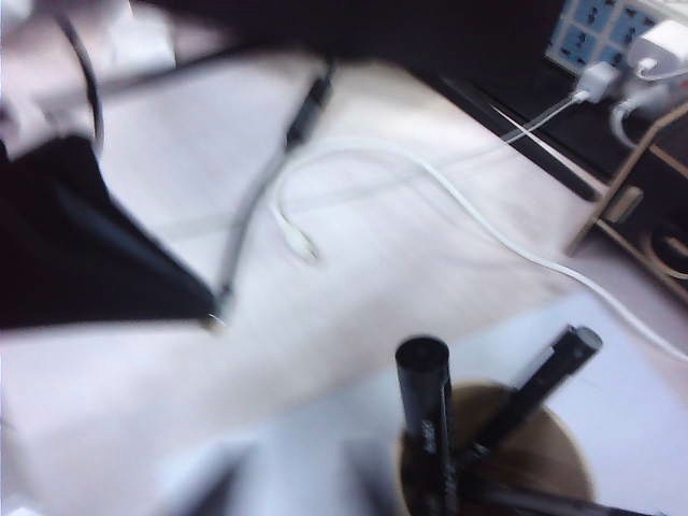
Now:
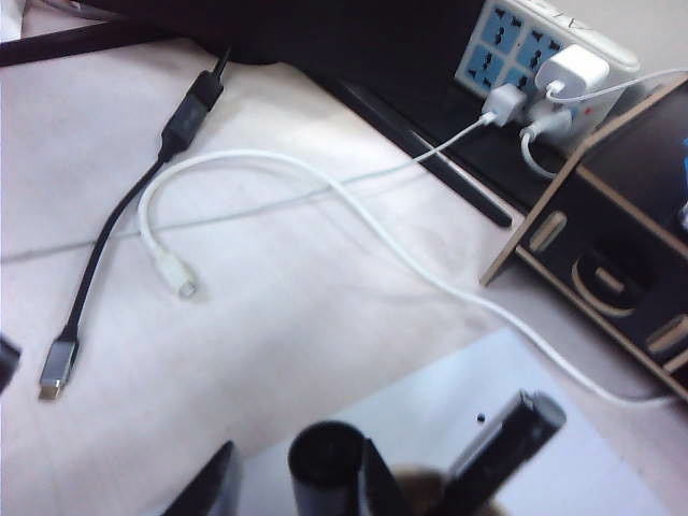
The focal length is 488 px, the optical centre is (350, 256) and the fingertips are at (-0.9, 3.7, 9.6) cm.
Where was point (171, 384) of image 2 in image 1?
[300, 327]
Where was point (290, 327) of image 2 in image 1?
[390, 287]
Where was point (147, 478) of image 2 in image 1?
[284, 390]
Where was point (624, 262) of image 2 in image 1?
out of view
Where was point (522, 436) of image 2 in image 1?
[568, 357]
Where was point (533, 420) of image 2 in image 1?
[575, 344]
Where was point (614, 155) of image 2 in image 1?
[682, 136]
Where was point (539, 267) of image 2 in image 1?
[618, 238]
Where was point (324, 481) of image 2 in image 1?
[418, 368]
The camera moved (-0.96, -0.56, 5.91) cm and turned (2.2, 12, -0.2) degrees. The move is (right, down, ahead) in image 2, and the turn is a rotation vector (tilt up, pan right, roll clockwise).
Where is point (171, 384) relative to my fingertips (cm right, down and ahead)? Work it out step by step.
Match in image 1: (300, 327)
Lens distortion: small
Without the rotation = (300, 327) rotated by (-2.2, -12, 0.2) degrees = (192, 350)
Disparity in y = 350 - 384 = -34 px
Pixels from centre = 350 - 256 = 94 px
Depth = (focal length * move down - pixels from centre * move ahead) / disparity = (488 * (-0.56) - 94 * 5.91) / (-34) = (-273.28 - 555.54) / (-34) = -828.82 / (-34) = 24.4 cm
Right of the camera = (x - centre x) * depth / focal length = (171 - 350) * 24.4 / 488 = -8.9 cm
Down from the camera = (y - centre y) * depth / focal length = (384 - 256) * 24.4 / 488 = 6.4 cm
From the fingertips = (right, down, depth) - fingertips = (-8.9, 6.4, 24.4) - (-0.9, 3.7, 9.6) = (-8.0, 2.7, 14.8) cm
Between the fingers? no
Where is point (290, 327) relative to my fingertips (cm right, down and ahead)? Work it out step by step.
Match in image 1: (390, 287)
Lens distortion: small
Without the rotation = (390, 287) rotated by (-2.2, -12, 0.2) degrees = (287, 306)
Disparity in y = 306 - 327 = -21 px
Pixels from centre = 306 - 256 = 50 px
Depth = (focal length * move down - pixels from centre * move ahead) / disparity = (488 * (-0.56) - 50 * 5.91) / (-21) = (-273.28 - 295.5) / (-21) = -568.78 / (-21) = 27.1 cm
Right of the camera = (x - centre x) * depth / focal length = (290 - 350) * 27.1 / 488 = -3.3 cm
Down from the camera = (y - centre y) * depth / focal length = (327 - 256) * 27.1 / 488 = 3.9 cm
From the fingertips = (right, down, depth) - fingertips = (-3.3, 3.9, 27.1) - (-0.9, 3.7, 9.6) = (-2.4, 0.2, 17.5) cm
Between the fingers? no
